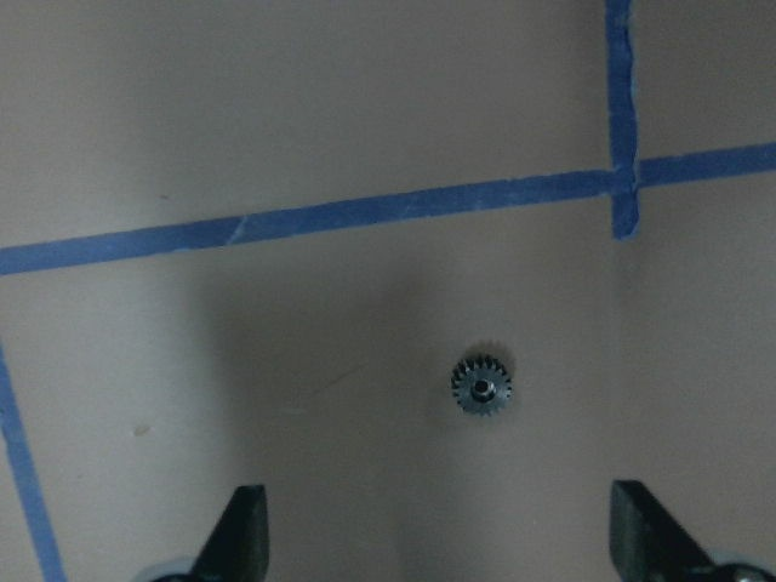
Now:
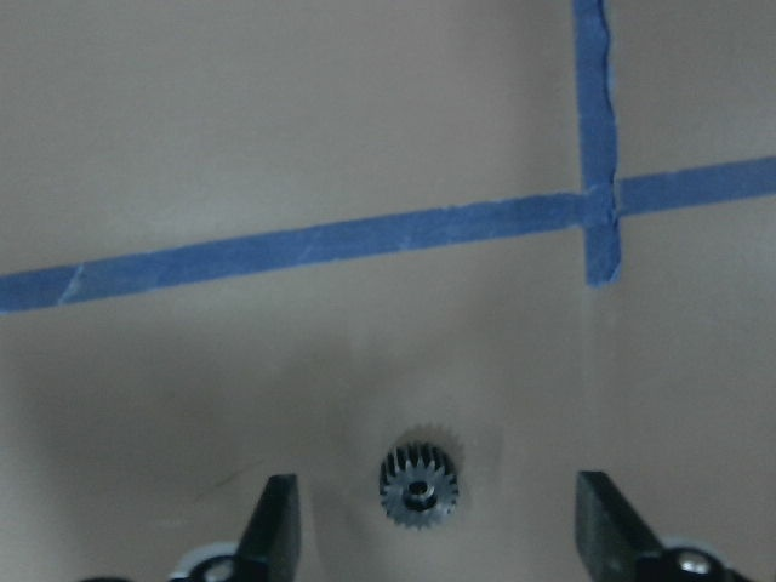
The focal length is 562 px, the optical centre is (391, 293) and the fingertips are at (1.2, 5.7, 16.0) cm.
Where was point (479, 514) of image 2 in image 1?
[527, 410]
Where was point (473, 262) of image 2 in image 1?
[527, 220]
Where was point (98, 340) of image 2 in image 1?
[254, 271]
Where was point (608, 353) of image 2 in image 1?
[627, 291]
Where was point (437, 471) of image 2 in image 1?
[497, 372]
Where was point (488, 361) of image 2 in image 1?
[535, 295]
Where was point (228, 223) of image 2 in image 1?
[351, 188]
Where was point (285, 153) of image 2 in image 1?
[394, 137]
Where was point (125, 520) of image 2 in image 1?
[262, 409]
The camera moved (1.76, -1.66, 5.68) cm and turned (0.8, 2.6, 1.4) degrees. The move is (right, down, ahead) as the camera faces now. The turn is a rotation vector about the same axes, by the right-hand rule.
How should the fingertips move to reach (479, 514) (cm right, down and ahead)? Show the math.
Match in image 1: (527, 410)
Lens distortion: small
Without the rotation = (527, 410) rotated by (-0.8, -2.6, -1.4) degrees = (504, 414)
Disparity in y = 414 - 514 = -100 px
Pixels from centre = 414 - 293 = 121 px
Depth = (focal length × move down - pixels from centre × move ahead) / disparity = (562 × (-1.66) - 121 × 5.68) / (-100) = (-932.92 - 687.28) / (-100) = -1620.2 / (-100) = 16.2 cm
Right of the camera = (x - centre x) × depth / focal length = (479 - 391) × 16.2 / 562 = 2.5 cm
Down from the camera = (y - centre y) × depth / focal length = (514 - 293) × 16.2 / 562 = 6.4 cm
Offset = (right, down, depth) - fingertips = (2.5, 6.4, 16.2) - (1.2, 5.7, 16.0) = (1.3, 0.7, 0.2) cm
Is that point where the fingertips would close? yes
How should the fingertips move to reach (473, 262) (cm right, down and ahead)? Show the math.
Match in image 1: (527, 220)
Lens distortion: small
Without the rotation = (527, 220) rotated by (-0.8, -2.6, -1.4) degrees = (498, 226)
Disparity in y = 226 - 262 = -36 px
Pixels from centre = 226 - 293 = -67 px
Depth = (focal length × move down - pixels from centre × move ahead) / disparity = (562 × (-1.66) - (-67) × 5.68) / (-36) = (-932.92 - (-380.56)) / (-36) = -552.36 / (-36) = 15.3 cm
Right of the camera = (x - centre x) × depth / focal length = (473 - 391) × 15.3 / 562 = 2.2 cm
Down from the camera = (y - centre y) × depth / focal length = (262 - 293) × 15.3 / 562 = -0.8 cm
Offset = (right, down, depth) - fingertips = (2.2, -0.8, 15.3) - (1.2, 5.7, 16.0) = (1.0, -6.5, -0.7) cm
Is that point where the fingertips would close? no
